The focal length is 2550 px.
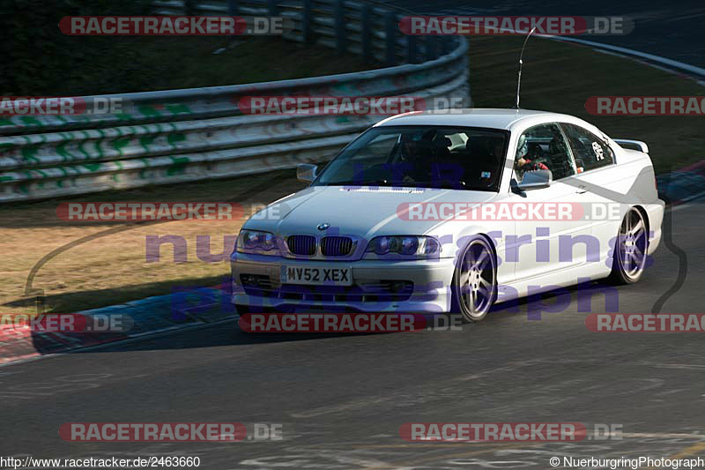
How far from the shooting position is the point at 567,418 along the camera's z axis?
13320 millimetres

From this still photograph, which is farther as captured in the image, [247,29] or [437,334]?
[247,29]

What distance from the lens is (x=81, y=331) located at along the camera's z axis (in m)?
18.2

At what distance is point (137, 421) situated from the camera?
531 inches

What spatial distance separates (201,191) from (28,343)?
1220 centimetres

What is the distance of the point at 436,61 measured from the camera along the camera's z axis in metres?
37.3

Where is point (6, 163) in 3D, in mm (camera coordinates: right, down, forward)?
(-3670, -757, 27047)

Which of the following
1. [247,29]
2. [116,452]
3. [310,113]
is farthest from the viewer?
[247,29]

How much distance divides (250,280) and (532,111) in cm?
409

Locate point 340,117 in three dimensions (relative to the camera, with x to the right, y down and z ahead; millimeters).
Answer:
(-154, -1514, 32937)

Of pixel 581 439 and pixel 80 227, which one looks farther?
pixel 80 227

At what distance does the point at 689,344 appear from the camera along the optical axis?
55.8ft

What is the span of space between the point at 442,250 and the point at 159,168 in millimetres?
12350

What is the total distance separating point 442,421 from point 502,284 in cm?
551

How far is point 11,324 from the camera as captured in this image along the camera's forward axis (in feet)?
59.2

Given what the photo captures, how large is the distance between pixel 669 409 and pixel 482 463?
6.96 ft

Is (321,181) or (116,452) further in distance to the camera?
(321,181)

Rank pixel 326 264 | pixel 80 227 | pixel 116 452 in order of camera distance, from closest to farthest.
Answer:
1. pixel 116 452
2. pixel 326 264
3. pixel 80 227

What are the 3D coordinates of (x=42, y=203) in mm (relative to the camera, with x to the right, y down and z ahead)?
(-3391, -347, 27906)

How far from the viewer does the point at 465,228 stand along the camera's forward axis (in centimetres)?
1784

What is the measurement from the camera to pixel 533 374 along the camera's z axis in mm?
15383

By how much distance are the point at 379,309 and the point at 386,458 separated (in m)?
5.30

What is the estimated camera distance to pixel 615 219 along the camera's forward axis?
21.1 metres
